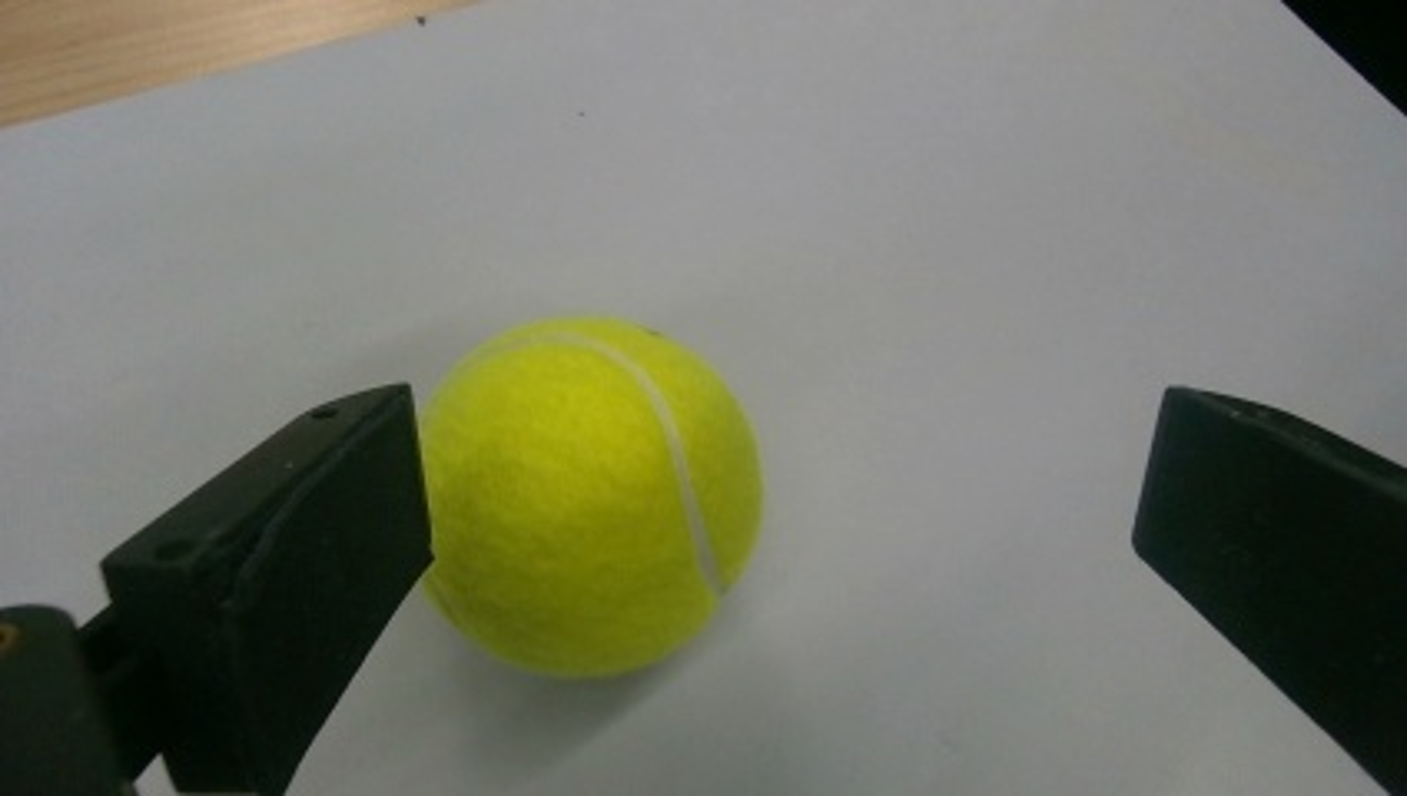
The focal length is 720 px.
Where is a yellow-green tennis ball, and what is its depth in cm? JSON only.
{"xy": [592, 472], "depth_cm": 10.9}
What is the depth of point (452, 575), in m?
0.11
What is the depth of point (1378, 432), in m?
0.25
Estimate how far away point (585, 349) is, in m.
0.12
